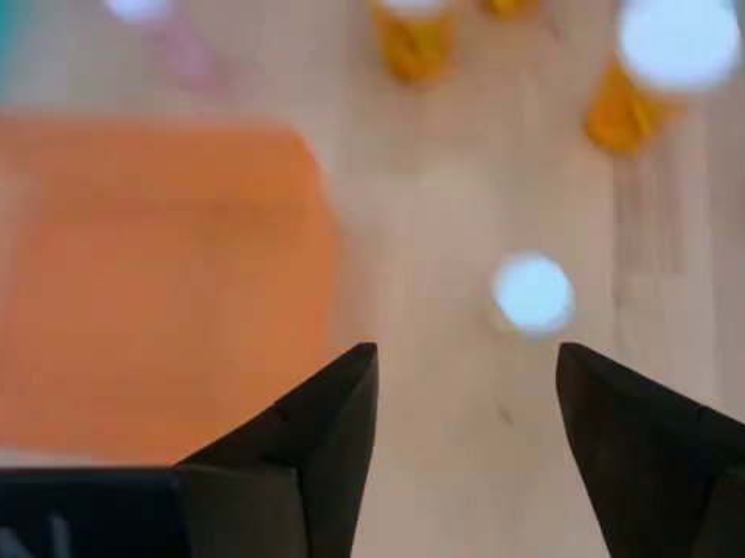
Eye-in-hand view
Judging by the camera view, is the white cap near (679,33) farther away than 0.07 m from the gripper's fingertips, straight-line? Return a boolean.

True

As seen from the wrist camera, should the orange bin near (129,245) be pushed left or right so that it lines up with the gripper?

Right.

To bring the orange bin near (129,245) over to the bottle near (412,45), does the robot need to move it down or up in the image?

Up.

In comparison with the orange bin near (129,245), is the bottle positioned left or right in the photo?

Right.

